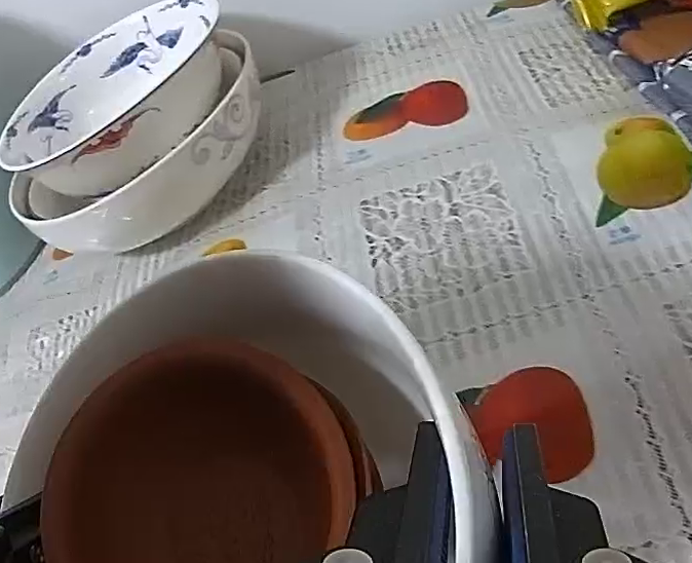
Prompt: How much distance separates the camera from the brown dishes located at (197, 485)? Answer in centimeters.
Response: 13 centimeters

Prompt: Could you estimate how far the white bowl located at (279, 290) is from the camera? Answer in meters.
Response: 0.14 meters

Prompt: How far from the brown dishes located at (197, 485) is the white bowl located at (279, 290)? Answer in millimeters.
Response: 47 millimeters

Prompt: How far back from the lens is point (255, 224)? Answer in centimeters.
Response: 37 centimeters

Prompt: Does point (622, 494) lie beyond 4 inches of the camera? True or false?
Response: True

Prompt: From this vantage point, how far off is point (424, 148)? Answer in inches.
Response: 15 inches

